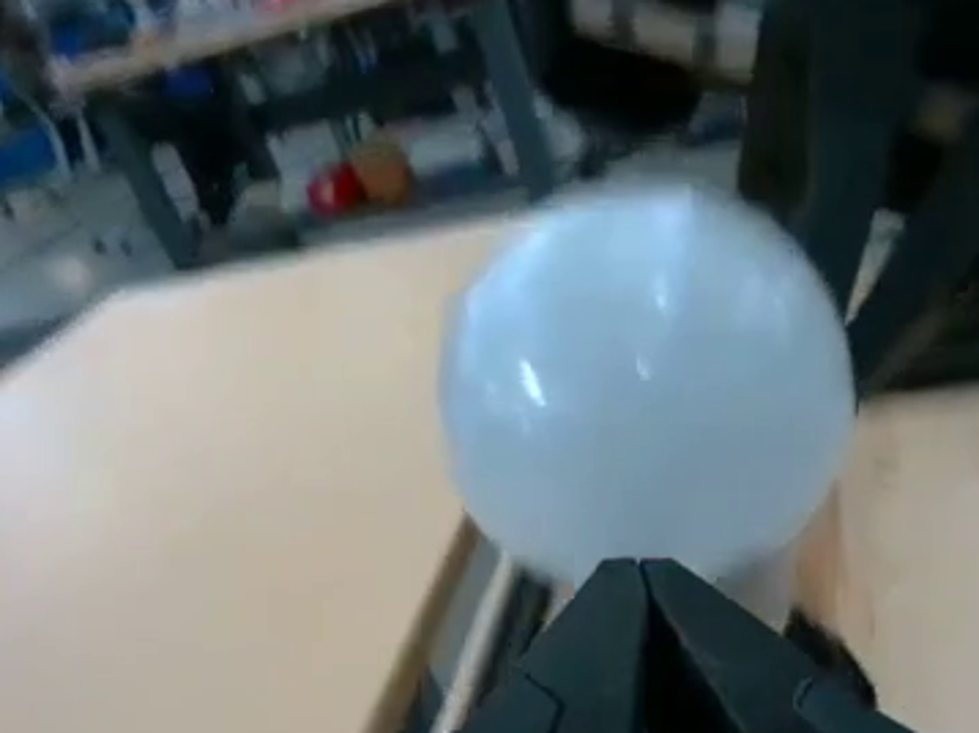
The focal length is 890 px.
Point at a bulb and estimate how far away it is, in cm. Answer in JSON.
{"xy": [646, 392], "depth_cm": 13.1}
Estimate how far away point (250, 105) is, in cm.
281.2
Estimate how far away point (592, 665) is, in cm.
7.4
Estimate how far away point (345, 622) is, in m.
0.520
